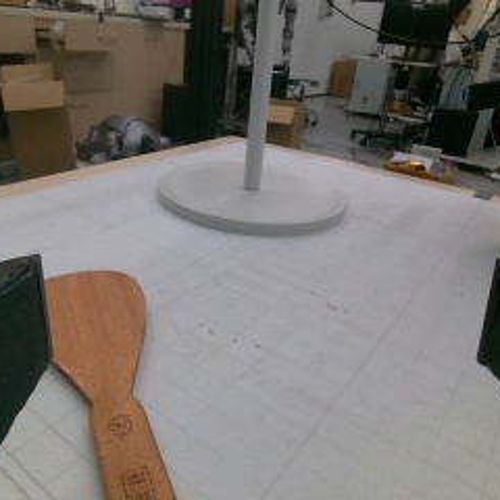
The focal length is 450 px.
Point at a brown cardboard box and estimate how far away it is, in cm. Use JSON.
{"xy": [30, 88], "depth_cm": 201.6}
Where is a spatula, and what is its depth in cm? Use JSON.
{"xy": [94, 296], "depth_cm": 29.4}
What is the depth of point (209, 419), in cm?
21.9
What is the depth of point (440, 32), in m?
3.56
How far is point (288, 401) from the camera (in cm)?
23.4
